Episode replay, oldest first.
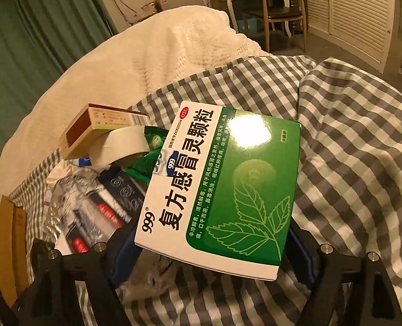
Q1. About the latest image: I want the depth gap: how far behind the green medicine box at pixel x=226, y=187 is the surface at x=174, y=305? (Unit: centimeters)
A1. 4.2

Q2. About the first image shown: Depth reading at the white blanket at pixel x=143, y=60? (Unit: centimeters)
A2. 32.9

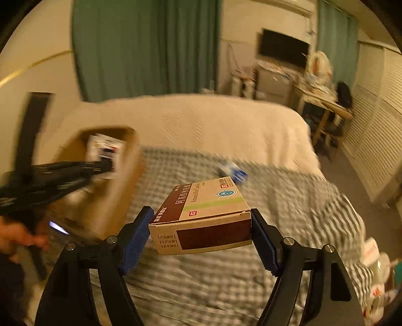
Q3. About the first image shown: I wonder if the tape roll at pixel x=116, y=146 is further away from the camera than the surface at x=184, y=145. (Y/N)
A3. Y

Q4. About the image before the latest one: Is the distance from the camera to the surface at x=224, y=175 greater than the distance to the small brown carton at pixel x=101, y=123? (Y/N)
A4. N

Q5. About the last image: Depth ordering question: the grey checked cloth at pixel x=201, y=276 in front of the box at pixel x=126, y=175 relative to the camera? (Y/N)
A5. Y

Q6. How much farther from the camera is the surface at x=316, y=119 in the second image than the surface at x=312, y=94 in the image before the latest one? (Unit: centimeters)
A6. 129.6

